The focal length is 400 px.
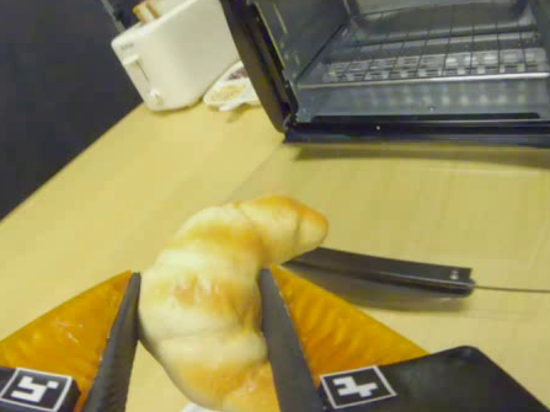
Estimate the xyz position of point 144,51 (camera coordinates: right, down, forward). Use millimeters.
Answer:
(-191, -259, 517)

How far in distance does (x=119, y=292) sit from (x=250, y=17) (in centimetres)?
30.6

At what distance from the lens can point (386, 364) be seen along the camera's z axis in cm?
8.6

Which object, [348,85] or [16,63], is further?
[16,63]

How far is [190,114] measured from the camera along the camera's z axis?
590 mm

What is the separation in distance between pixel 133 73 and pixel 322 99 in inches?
13.12

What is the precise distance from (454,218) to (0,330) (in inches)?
18.37

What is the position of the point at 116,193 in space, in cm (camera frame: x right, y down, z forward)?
(-21.1, -1.3, 49.8)

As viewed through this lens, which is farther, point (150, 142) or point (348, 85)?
point (150, 142)

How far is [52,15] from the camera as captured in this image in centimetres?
69.8

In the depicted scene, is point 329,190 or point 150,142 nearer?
point 329,190

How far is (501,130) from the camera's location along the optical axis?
1.042 feet

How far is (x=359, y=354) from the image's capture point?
98 mm

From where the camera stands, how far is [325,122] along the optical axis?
15.73 inches

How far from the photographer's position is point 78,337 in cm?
9.6

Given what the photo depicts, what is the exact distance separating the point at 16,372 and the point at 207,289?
0.066m

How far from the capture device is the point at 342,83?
0.409 metres
